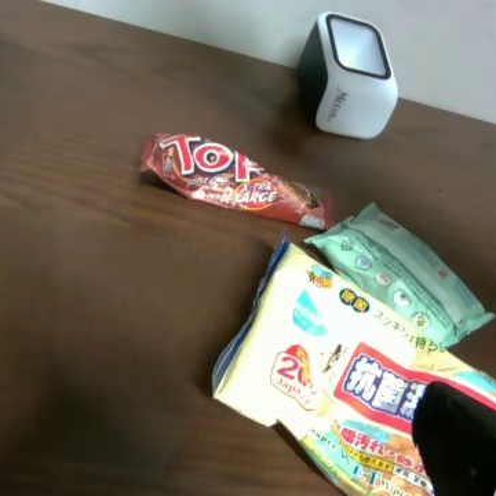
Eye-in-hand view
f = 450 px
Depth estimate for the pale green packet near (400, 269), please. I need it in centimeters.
Relative to the camera, the pale green packet near (400, 269) sits at a depth of 31.9 centimeters.
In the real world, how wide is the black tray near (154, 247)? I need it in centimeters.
I can't answer that: there isn't a black tray in the photo.
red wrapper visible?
yes
